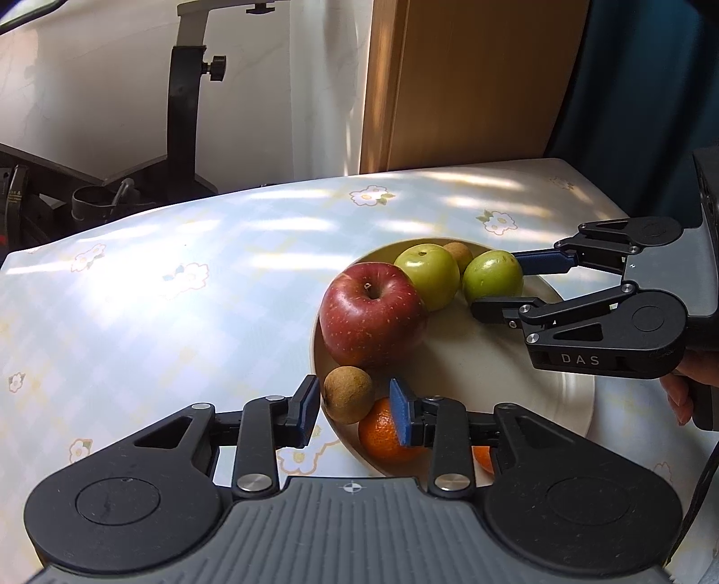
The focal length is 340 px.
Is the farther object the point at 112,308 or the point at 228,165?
the point at 228,165

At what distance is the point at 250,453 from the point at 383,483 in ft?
0.105

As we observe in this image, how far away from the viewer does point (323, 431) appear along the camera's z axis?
18.8 cm

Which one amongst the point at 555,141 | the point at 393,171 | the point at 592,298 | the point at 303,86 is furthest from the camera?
the point at 303,86

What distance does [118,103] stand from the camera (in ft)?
1.971

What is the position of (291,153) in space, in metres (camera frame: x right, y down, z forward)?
(-0.189, -0.462, 0.951)

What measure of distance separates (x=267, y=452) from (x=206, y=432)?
22mm

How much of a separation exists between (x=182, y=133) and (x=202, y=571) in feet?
2.264

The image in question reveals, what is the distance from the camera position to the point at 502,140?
42.6cm

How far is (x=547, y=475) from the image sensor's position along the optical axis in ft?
0.181

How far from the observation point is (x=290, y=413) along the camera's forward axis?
105 mm

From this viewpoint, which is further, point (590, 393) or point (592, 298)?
point (590, 393)

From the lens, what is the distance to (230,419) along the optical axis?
9.5 cm

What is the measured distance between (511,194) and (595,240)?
0.208 meters

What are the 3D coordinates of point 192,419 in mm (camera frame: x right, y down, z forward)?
(-46, 33, 84)

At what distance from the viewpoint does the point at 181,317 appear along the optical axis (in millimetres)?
231

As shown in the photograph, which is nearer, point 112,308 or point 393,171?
point 112,308

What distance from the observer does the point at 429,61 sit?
300 millimetres

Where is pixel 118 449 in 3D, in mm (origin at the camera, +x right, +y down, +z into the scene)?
(-56, 35, 60)

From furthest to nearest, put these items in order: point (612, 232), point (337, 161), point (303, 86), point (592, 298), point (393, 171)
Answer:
point (303, 86), point (337, 161), point (393, 171), point (612, 232), point (592, 298)

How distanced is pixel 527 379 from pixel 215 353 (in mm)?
218

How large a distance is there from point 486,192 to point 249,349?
31.3 centimetres

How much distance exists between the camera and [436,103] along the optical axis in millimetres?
349
